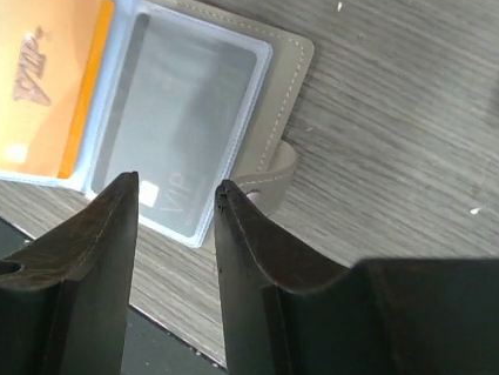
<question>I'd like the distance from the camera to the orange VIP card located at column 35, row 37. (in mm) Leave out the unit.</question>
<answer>183</answer>
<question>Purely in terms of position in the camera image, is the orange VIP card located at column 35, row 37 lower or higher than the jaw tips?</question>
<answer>higher</answer>
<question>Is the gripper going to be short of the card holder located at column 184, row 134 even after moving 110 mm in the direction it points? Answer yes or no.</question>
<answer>no</answer>
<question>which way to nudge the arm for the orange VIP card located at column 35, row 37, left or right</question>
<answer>left</answer>
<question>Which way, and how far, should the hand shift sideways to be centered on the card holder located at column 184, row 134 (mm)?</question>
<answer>right 4</answer>
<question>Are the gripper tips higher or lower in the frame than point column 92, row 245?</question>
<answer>higher</answer>
